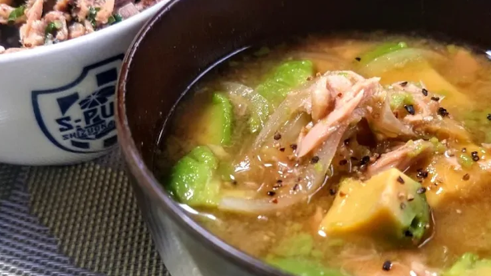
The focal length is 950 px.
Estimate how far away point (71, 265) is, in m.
0.276
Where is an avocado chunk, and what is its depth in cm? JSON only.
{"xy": [380, 209], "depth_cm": 23.1}
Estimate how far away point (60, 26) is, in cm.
27.2
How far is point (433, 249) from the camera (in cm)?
23.8
